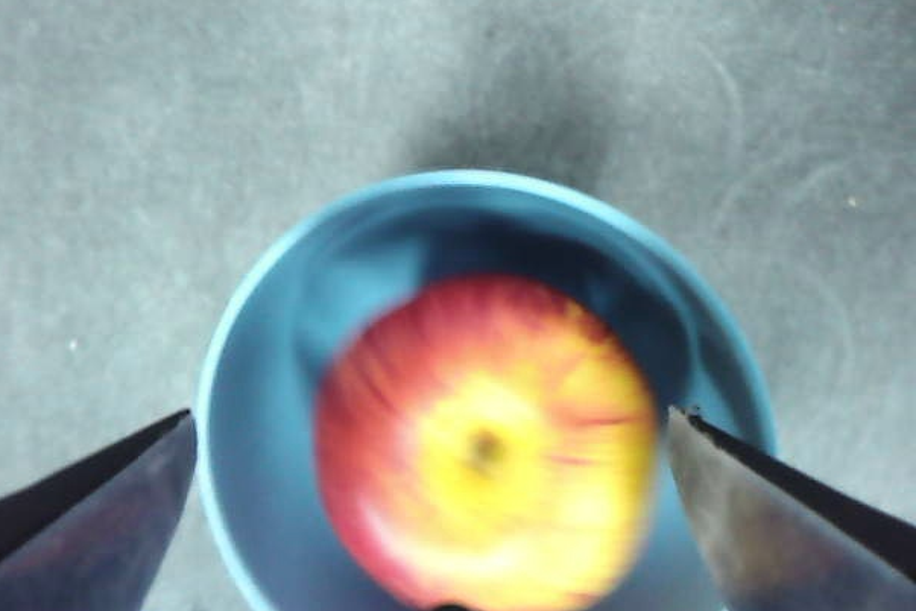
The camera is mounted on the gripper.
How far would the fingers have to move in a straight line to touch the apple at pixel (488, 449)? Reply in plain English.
Distance from the claw tips to the apple at pixel (488, 449) is estimated at 1.0 cm.

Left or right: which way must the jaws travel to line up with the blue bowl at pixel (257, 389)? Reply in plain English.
Relative to the end effector, the blue bowl at pixel (257, 389) falls on the left.

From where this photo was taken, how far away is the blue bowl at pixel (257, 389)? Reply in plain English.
Relative to the camera, the blue bowl at pixel (257, 389) sits at a depth of 16.6 cm.

